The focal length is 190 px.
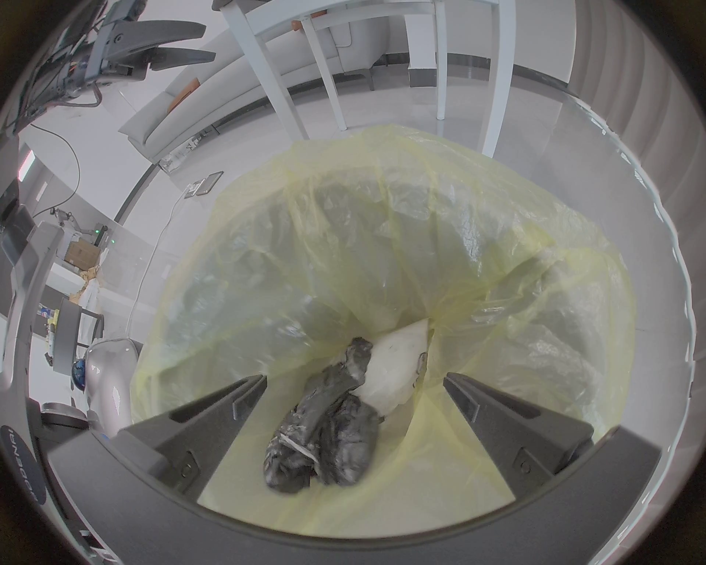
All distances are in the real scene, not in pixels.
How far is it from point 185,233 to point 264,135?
0.59 metres

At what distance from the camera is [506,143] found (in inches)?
15.13

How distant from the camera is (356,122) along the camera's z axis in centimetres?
57.1

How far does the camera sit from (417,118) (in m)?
0.50

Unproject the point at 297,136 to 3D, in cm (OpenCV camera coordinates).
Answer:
(-9.7, -25.4, 27.5)

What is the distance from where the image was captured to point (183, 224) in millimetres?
615

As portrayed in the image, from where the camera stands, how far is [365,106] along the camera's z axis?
62.5 cm

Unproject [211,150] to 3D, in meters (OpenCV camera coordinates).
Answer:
(-0.949, -0.887, 0.935)

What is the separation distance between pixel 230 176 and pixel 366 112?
1.997 feet

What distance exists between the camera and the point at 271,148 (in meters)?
0.65

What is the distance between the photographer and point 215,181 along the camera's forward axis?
67.0cm

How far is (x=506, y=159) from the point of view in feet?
1.19

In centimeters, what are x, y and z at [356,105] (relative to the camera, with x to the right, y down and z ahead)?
(1.4, -76.7, 64.4)

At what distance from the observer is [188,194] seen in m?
0.72
